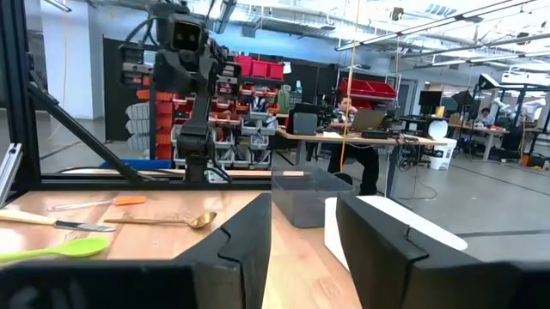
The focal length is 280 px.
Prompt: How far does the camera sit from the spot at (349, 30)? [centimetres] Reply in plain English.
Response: The range from the camera to the spot at (349, 30) is 507 cm.

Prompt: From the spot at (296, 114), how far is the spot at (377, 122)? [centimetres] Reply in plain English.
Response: The Euclidean distance from the spot at (296, 114) to the spot at (377, 122) measures 120 cm.

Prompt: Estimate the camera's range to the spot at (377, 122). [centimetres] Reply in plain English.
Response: Seen from the camera, the spot at (377, 122) lies at a depth of 308 cm.

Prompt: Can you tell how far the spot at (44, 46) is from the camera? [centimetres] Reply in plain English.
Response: The camera is separated from the spot at (44, 46) by 438 cm.

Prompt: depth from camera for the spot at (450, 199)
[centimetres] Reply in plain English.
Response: From where the picture was taken, the spot at (450, 199) is about 340 cm away.

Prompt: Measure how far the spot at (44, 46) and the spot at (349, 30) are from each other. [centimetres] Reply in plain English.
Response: Straight-line distance, the spot at (44, 46) to the spot at (349, 30): 510 cm.

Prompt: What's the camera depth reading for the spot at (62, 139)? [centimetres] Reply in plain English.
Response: In camera coordinates, the spot at (62, 139) has a depth of 390 cm.

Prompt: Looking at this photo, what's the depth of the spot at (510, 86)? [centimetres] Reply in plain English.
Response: Along the camera's viewing axis, the spot at (510, 86) is 516 cm out.

